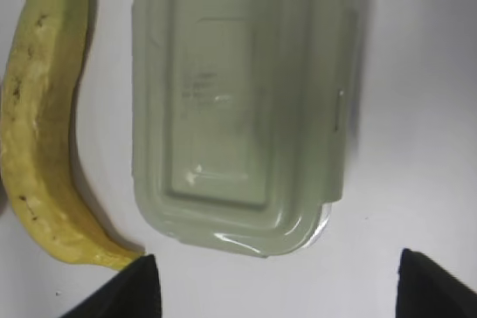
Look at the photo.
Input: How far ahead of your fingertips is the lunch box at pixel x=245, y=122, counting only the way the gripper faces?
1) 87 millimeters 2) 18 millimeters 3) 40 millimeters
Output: 1)
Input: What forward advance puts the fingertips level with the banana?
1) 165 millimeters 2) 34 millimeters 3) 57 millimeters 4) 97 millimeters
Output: 1)
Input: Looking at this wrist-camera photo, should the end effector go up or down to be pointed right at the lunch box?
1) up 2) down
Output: 1)
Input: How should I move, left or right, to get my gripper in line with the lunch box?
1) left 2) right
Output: 1)
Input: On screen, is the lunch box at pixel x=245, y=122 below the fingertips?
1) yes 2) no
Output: 2)
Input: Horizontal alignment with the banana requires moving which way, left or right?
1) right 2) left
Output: 2)
